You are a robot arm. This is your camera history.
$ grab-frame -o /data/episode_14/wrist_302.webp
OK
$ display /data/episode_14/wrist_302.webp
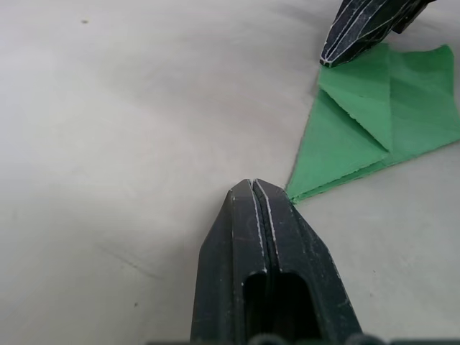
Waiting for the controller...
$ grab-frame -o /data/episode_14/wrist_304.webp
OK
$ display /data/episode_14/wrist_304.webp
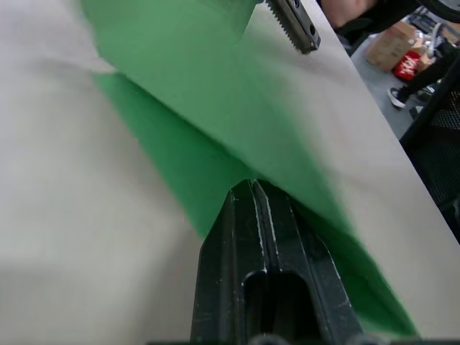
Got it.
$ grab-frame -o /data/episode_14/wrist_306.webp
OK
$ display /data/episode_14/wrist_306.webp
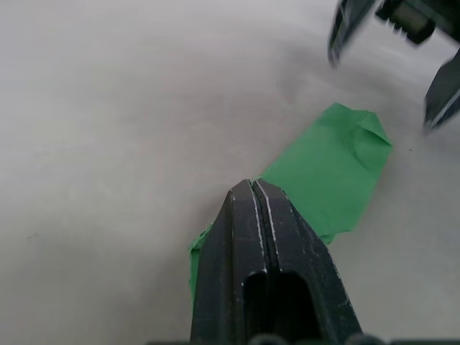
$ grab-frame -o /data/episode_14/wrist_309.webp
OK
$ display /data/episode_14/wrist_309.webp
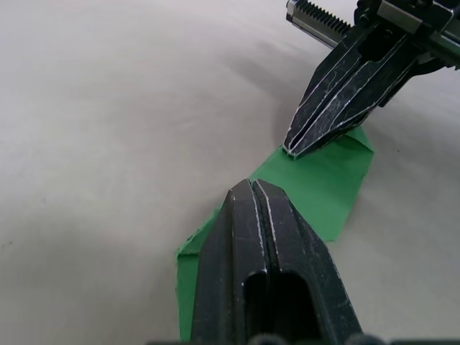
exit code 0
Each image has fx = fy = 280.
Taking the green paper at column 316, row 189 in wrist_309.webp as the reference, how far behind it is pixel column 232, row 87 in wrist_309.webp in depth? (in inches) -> Around 1.5 inches.
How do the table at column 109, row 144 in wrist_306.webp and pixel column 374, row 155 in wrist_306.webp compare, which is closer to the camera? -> The table at column 109, row 144 in wrist_306.webp.
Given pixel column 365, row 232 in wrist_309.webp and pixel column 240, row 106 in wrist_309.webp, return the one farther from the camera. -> Pixel column 240, row 106 in wrist_309.webp.
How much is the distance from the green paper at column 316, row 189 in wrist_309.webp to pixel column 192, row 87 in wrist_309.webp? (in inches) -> Around 3.2 inches.
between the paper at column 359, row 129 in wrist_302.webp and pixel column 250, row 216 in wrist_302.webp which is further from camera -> The paper at column 359, row 129 in wrist_302.webp.
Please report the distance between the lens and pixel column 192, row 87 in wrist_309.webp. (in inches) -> Around 5.8 inches.
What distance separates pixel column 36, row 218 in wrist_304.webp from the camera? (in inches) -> Around 3.2 inches.
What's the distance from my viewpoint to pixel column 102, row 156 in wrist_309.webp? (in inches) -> Around 4.3 inches.
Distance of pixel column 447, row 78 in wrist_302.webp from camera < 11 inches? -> Yes.
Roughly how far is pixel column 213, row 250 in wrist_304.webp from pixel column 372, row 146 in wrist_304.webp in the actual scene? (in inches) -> Around 5.7 inches.
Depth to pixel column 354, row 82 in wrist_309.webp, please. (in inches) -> Around 4.7 inches.
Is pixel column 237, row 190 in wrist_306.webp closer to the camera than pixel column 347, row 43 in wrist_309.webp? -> Yes.
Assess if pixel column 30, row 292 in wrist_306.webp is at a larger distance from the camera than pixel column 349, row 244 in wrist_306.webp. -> No.
